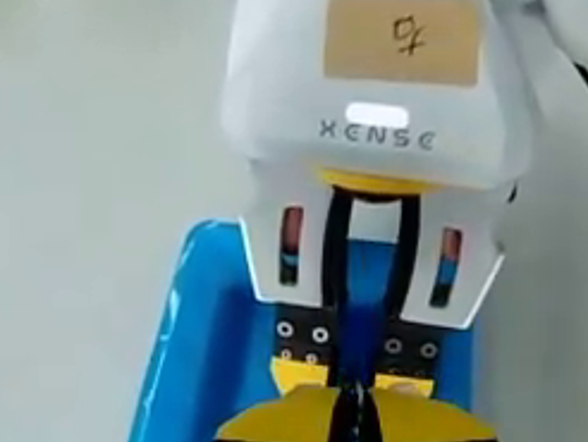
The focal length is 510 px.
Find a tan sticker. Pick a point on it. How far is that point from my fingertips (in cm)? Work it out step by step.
Where the fingertips would meet: at (366, 400), depth ≈ 11.6 cm
Tan sticker: at (414, 39), depth ≈ 7.9 cm
Ahead = object depth - fingertip depth = 7.9 - 11.6 = -3.7 cm
Right of the fingertips ≈ 0.6 cm
Down from the fingertips ≈ -7.9 cm
Straight-line distance = √(ahead² + right² + down²) = √((-3.7)² + 0.6² + (-7.9)²) = 8.7 cm
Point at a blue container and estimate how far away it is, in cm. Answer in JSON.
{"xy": [206, 373], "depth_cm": 21.0}
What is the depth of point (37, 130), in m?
0.308
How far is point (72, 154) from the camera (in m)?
0.297
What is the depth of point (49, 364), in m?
0.210
